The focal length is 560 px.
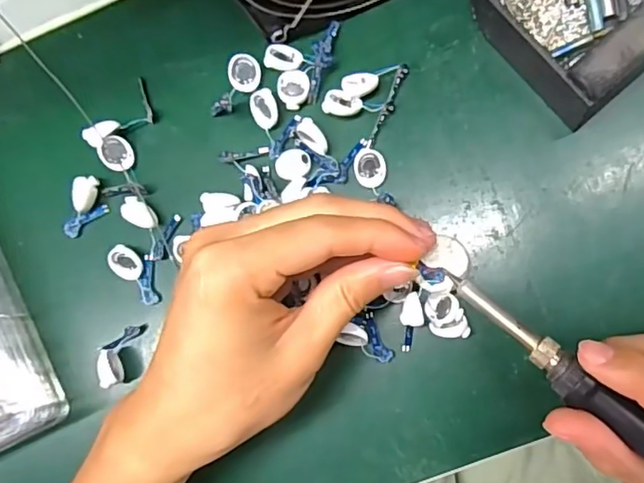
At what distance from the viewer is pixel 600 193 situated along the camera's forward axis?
261mm

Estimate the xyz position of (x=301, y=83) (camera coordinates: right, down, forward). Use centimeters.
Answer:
(-0.8, -8.1, 29.8)

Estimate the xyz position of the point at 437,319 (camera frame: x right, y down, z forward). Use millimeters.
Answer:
(58, 39, 267)

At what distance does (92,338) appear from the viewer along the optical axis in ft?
1.046

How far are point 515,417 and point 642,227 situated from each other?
113 mm

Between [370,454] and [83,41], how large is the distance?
27.0 cm

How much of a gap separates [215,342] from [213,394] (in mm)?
22

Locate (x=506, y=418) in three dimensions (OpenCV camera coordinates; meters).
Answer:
(0.091, 0.087, 0.258)

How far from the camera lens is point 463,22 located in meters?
0.283

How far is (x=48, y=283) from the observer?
0.324 metres

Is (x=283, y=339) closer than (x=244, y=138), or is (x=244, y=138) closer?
(x=283, y=339)

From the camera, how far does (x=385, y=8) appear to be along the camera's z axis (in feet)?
0.970

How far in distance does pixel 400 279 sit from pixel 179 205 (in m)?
0.138

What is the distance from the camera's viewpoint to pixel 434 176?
279 millimetres

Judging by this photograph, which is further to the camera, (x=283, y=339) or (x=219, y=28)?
(x=219, y=28)

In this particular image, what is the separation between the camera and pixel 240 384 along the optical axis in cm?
21.4

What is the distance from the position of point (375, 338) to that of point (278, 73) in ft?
0.474

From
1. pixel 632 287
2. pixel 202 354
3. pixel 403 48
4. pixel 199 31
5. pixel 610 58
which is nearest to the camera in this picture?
pixel 202 354

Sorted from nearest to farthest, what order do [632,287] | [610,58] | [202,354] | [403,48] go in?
[202,354] → [610,58] → [632,287] → [403,48]

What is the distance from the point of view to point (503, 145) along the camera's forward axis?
274 mm

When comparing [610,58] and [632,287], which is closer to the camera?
[610,58]

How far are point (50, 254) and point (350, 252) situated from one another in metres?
0.192

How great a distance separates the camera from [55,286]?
1.060ft
